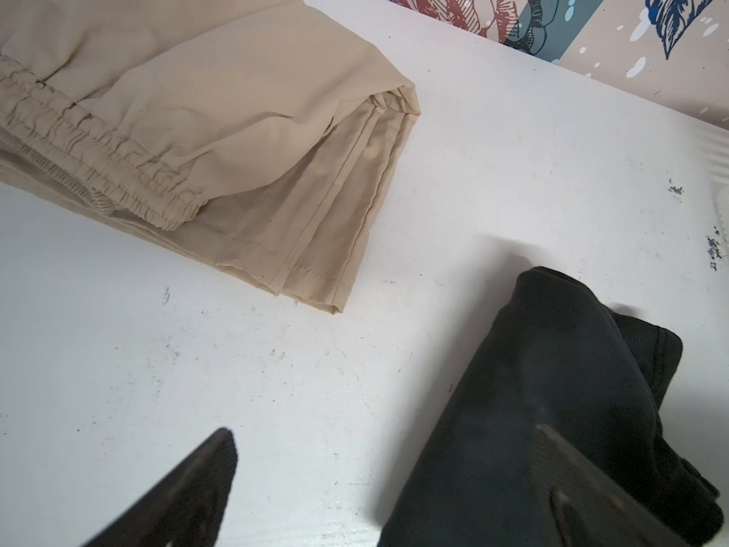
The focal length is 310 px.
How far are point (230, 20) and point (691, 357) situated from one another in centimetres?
59.4

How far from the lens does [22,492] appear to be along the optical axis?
211 millimetres

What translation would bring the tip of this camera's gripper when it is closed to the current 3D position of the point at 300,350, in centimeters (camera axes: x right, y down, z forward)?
(-5.7, 1.1, 16.8)

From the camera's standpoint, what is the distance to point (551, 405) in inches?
9.33

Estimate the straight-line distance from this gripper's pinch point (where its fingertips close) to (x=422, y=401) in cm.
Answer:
19.3

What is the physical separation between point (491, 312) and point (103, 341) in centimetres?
32.8

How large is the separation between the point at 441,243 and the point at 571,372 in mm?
154

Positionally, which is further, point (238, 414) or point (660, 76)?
point (660, 76)

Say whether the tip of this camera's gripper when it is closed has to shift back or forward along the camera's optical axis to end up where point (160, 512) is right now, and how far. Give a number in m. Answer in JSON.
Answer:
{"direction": "back", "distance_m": 0.027}

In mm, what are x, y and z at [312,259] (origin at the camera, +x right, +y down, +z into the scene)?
(-45, -12, 274)

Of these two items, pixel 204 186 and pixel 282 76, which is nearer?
pixel 204 186

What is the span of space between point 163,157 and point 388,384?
0.803 feet

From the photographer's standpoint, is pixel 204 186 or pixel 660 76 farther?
pixel 660 76

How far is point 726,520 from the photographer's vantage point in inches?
12.03

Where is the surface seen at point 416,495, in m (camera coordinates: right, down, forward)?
(0.037, 0.146, 0.218)

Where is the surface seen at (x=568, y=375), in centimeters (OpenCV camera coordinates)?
(16.6, 7.7, 24.1)

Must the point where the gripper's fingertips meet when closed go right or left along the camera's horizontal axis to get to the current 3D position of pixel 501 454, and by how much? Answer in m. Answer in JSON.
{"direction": "right", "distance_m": 0.097}

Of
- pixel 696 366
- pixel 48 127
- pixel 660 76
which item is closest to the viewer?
pixel 48 127

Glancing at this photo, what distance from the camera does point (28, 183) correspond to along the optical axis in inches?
9.55

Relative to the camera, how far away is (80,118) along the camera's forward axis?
0.231 m

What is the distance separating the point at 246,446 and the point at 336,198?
8.04 inches

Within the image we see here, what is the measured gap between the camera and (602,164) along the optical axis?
0.388 metres

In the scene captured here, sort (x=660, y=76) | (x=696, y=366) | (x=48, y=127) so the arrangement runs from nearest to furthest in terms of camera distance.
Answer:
1. (x=48, y=127)
2. (x=696, y=366)
3. (x=660, y=76)

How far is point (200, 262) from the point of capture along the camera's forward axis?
262 mm

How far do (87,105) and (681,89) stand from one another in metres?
0.733

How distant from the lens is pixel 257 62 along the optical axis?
26.3 centimetres

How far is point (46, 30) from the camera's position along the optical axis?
0.763 feet
